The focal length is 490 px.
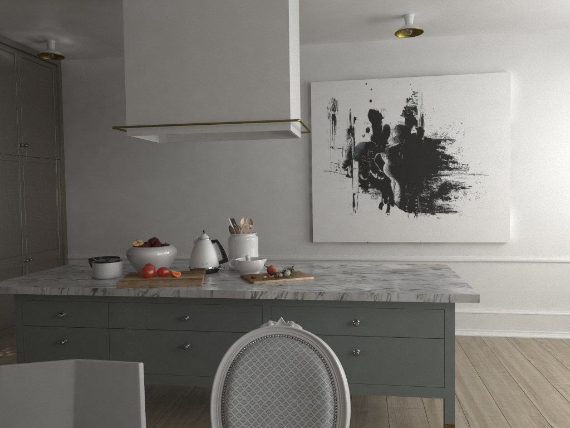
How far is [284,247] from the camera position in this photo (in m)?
4.19

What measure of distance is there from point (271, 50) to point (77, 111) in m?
2.62

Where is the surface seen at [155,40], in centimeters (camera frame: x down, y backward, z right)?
(-92, -263, -69)

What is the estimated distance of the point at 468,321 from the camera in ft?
13.0

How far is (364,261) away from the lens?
4.08 m

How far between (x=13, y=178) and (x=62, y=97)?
97cm

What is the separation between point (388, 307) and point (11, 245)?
306 cm

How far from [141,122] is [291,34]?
92 cm

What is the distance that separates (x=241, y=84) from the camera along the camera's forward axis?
2568mm

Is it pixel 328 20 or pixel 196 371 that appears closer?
pixel 196 371

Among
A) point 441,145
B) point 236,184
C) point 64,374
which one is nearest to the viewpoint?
point 64,374

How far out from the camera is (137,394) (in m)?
1.24

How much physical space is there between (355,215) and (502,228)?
114 centimetres

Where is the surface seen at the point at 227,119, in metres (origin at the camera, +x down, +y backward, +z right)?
(-0.49, -2.59, -0.30)

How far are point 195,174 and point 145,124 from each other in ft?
5.34

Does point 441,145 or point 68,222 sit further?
point 68,222

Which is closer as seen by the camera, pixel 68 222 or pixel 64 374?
pixel 64 374

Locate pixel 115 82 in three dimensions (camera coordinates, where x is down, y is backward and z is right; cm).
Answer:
(-116, -436, -150)

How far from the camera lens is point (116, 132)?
4382mm

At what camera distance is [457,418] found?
99.1 inches

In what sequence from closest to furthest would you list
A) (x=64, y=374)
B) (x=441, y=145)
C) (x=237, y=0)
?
(x=64, y=374), (x=237, y=0), (x=441, y=145)

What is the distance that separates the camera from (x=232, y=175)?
4233 millimetres

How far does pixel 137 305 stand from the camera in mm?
2423
